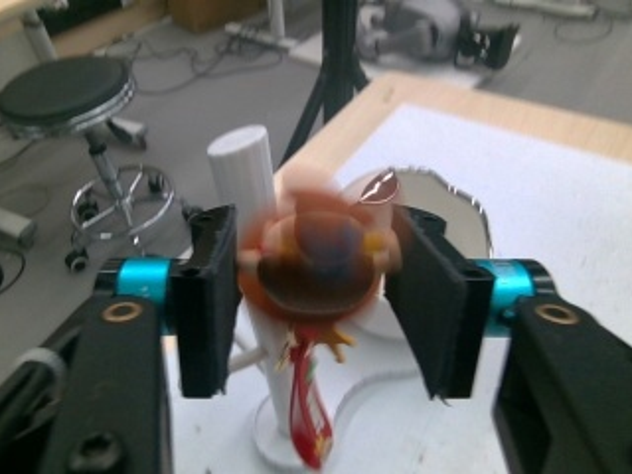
The depth at the white post at pixel <245, 170> is 13 centimeters.
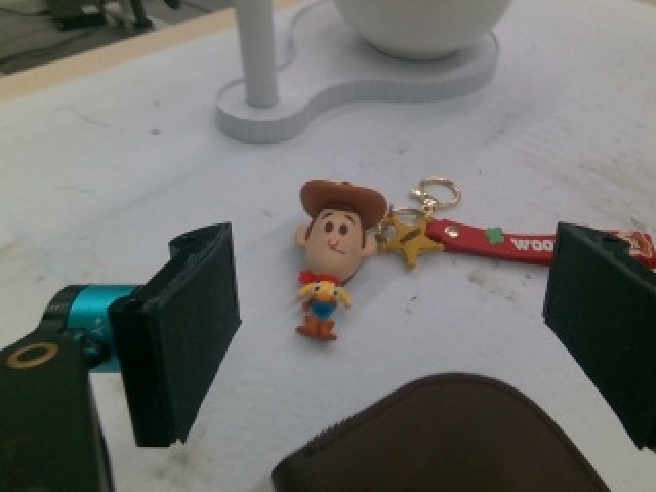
The depth at the red strap at pixel <534, 244> is 21 centimeters.
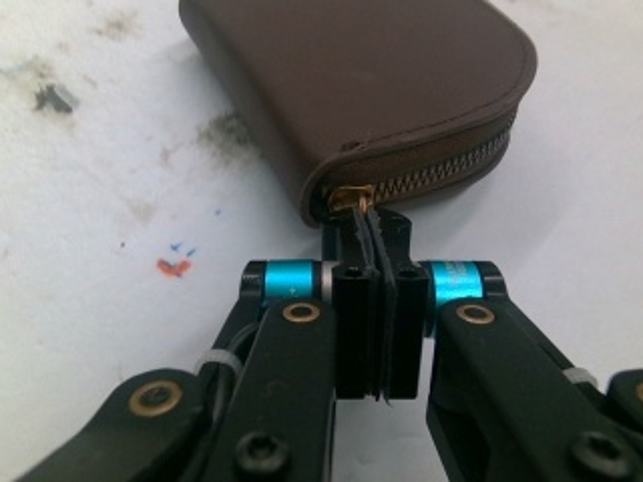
The depth at the spot at <236, 75> is 13 centimeters.
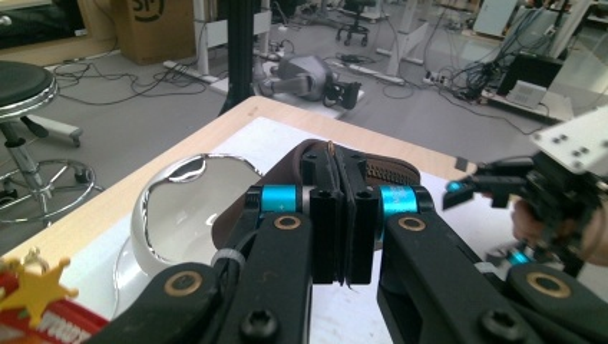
The depth at the spot at <309, 17> is 339 centimeters.
